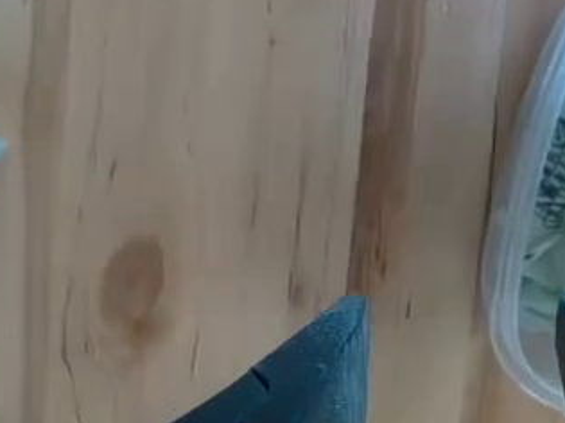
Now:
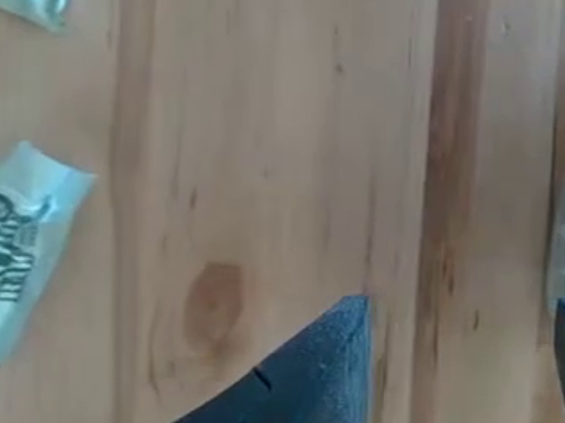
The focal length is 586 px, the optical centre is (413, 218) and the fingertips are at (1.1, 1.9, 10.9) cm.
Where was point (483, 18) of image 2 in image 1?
out of view
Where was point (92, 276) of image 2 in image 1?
out of view
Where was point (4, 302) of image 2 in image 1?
out of view
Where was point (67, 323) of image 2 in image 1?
out of view
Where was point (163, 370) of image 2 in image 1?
[78, 349]
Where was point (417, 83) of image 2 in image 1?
[353, 60]
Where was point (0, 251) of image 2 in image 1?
out of view
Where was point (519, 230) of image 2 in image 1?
[455, 215]
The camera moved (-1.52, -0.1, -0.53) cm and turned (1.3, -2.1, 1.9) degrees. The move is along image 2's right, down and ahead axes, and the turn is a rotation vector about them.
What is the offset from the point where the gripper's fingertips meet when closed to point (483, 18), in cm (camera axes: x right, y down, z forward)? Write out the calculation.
Match in image 1: out of view, so can't triangulate
Depth by eye ≈ 19.5 cm
Right of the camera = (x − centre x) × depth / focal length = (483 − 413) × 19.5 / 586 = 2.3 cm
Down from the camera = (y − centre y) × depth / focal length = (18 − 218) × 19.5 / 586 = -6.7 cm
Offset = (right, down, depth) − fingertips = (2.3, -6.7, 19.5) − (1.1, 1.9, 10.9) = (1.2, -8.6, 8.6) cm
Between the fingers? no
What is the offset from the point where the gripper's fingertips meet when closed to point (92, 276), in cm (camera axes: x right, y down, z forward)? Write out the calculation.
Match in image 1: out of view, so can't triangulate
Depth by eye ≈ 17.7 cm
Right of the camera = (x − centre x) × depth / focal length = (92 − 413) × 17.7 / 586 = -9.7 cm
Down from the camera = (y − centre y) × depth / focal length = (276 − 218) × 17.7 / 586 = 1.8 cm
Offset = (right, down, depth) − fingertips = (-9.7, 1.8, 17.7) − (1.1, 1.9, 10.9) = (-10.8, -0.1, 6.8) cm
Between the fingers? no
